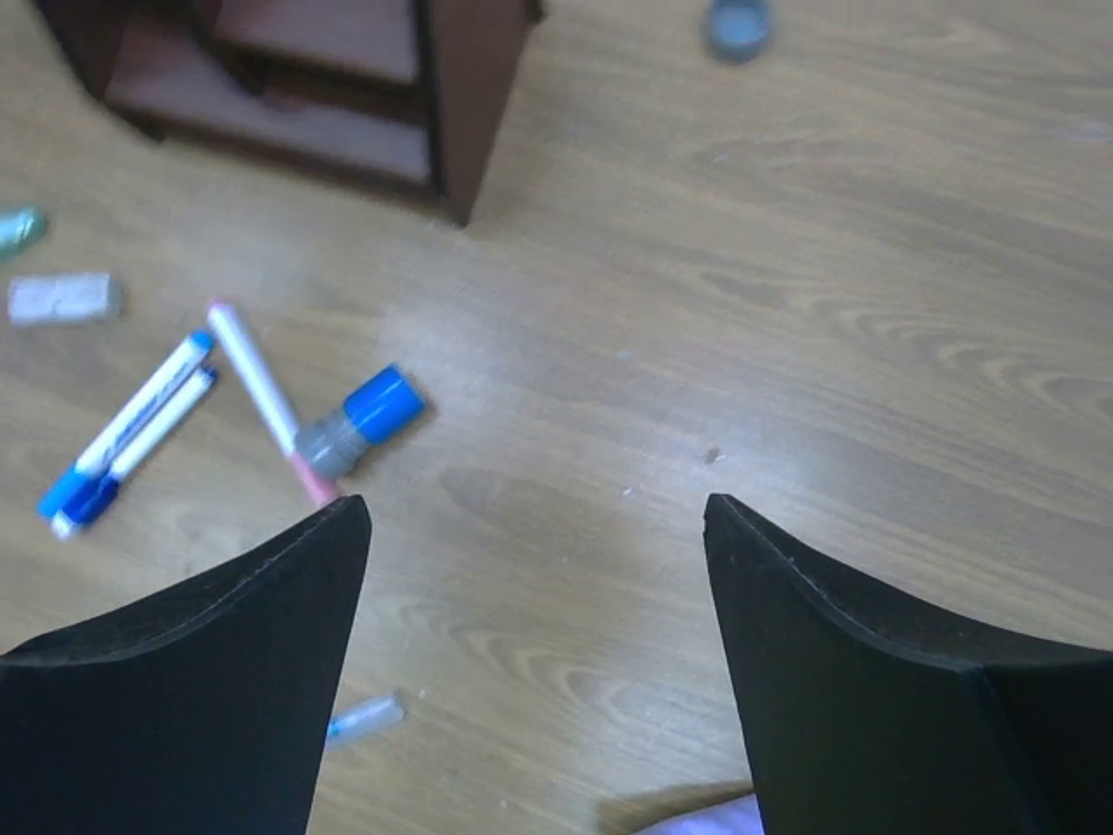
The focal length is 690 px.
Q: Please compute the straight-line distance between the organizer at (353, 91) and the marker at (145, 404). Measure in inches.
A: approximately 7.5 inches
Q: I'm curious how wide the blue cap at (385, 404) is. Measure in inches.
A: approximately 1.3 inches
